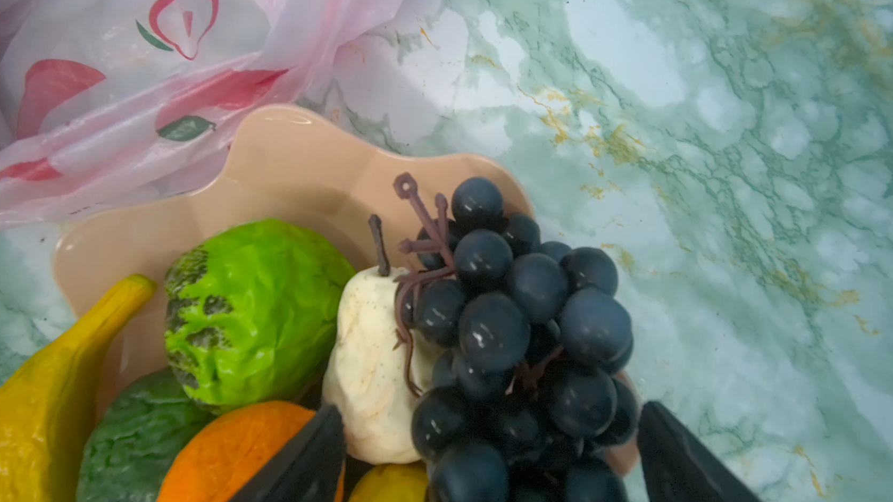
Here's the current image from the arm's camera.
1. Need the left-right offset of the peach scalloped plate @ (302, 173) wrt the fingertips.
A) right by 82 mm
B) left by 82 mm
B
2. Need the left-right offset of the yellow toy banana @ (65, 373) wrt the fingertips.
A) left by 162 mm
B) right by 162 mm
A
3. How far does the TCP still need to travel forward to reach the level of the peach scalloped plate @ (302, 173)?
A) 50 mm
B) 165 mm
C) 28 mm
D) 91 mm
D
4. In the end effector's frame, where vertically is the peach scalloped plate @ (302, 173) compared with the gripper's line of pointing?
A) up by 34 mm
B) down by 34 mm
A
5. how far ahead along the gripper direction is the yellow toy banana @ (65, 373)
A) 35 mm
B) 23 mm
A
